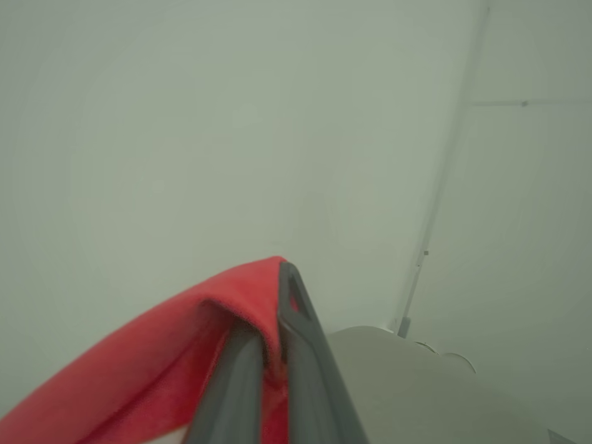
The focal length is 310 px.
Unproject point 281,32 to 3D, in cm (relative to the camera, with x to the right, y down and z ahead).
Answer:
(-2.6, -32.3, 54.7)

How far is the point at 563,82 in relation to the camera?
0.766 meters

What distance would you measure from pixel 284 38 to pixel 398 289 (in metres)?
0.832

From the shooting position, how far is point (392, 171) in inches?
33.99

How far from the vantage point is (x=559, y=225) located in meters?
0.778

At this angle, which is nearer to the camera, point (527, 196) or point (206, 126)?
point (206, 126)

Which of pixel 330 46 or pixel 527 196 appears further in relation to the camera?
pixel 527 196

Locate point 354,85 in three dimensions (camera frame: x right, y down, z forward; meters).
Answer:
(0.120, -0.284, 0.678)

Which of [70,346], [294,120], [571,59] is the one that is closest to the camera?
[70,346]

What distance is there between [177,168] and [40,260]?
0.252 meters

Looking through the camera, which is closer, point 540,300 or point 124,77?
point 124,77

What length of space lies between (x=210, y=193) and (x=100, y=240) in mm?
195

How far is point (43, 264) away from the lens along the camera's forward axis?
43.4 centimetres

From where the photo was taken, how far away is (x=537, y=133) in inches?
31.63

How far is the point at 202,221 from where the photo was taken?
0.547 m

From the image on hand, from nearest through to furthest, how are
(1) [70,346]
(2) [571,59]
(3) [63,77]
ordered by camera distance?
(3) [63,77], (1) [70,346], (2) [571,59]

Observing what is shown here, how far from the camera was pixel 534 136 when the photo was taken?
809 mm

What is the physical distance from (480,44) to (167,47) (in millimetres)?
837

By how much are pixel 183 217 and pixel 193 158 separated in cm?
10.1

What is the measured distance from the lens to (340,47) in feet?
2.070

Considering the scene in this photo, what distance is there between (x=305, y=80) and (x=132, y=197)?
1.237ft

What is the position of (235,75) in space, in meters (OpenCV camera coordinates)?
(-0.102, -0.242, 0.521)

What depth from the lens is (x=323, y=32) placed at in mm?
596
